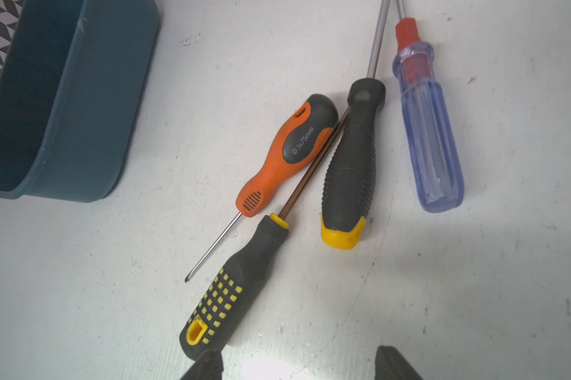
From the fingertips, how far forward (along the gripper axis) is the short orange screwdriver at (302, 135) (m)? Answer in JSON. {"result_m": 0.09}
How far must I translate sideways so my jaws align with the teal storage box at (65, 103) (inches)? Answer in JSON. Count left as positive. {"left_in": 7}
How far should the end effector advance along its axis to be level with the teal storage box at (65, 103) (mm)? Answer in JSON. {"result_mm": 152}
